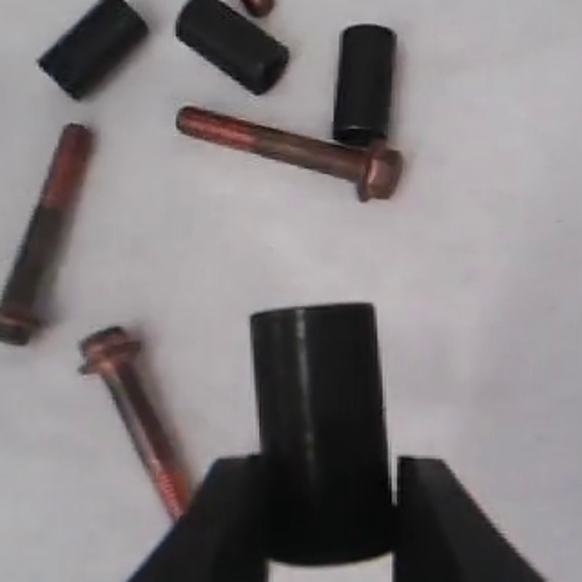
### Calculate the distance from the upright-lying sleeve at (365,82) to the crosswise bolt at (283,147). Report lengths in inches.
1.3 inches

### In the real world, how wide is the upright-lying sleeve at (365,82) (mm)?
17 millimetres

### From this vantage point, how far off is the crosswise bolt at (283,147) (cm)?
28.2 centimetres

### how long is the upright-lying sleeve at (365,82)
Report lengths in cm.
3.7 centimetres

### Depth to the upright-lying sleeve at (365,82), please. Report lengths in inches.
10.8 inches

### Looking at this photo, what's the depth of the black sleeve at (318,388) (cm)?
11.6 centimetres

